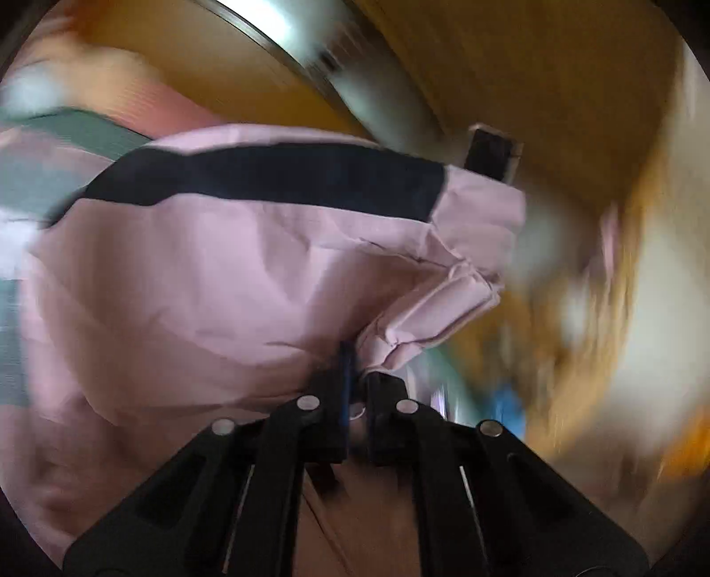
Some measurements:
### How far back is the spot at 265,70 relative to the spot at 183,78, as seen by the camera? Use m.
0.161 m

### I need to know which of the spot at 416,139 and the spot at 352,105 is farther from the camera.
the spot at 416,139

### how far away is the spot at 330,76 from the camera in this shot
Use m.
1.030 m

